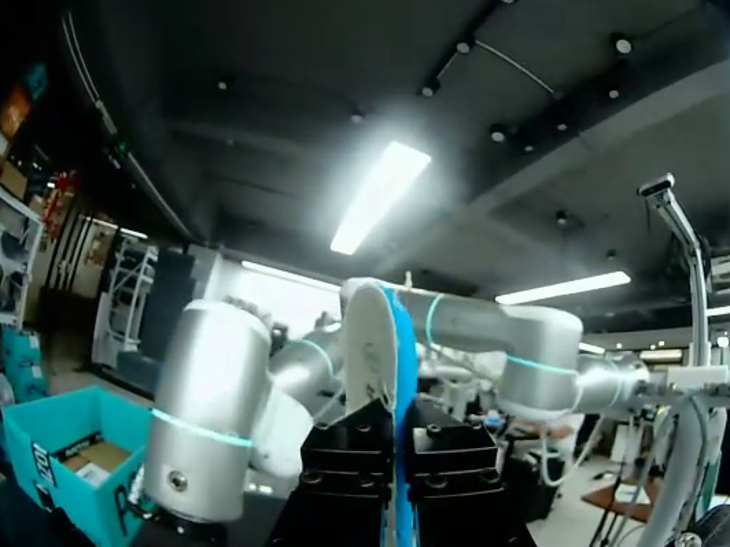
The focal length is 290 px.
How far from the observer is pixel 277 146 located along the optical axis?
103.38 inches

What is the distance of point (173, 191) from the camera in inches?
138.49

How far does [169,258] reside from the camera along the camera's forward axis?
172.8cm

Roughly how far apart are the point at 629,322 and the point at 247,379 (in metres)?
5.96

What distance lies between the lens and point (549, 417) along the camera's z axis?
13.76 inches

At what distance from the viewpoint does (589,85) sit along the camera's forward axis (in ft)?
3.74

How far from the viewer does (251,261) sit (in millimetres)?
4511

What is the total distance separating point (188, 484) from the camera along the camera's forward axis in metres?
0.14

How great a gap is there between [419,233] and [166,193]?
3.62 meters

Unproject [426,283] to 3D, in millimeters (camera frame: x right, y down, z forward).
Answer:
(984, 152, 4619)

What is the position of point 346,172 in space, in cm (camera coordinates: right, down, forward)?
(-20.3, -103.0, 282.6)

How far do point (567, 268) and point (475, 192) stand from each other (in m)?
1.87

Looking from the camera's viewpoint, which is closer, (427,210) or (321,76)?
(321,76)

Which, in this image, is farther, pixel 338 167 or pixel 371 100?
pixel 338 167

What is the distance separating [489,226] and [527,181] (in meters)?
1.04

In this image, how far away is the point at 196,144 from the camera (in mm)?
2784

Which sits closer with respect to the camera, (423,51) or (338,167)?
(423,51)

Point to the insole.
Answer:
[401, 411]
